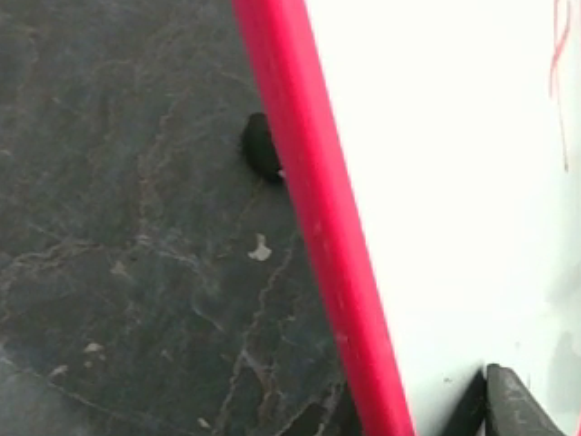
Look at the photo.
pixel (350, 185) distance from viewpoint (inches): 3.6
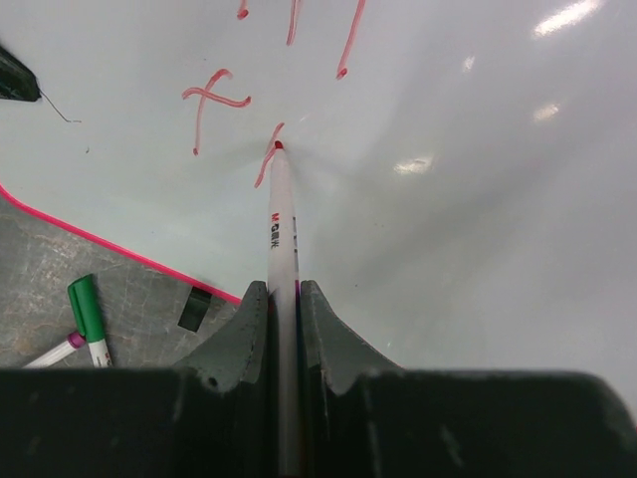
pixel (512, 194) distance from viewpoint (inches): 7.1
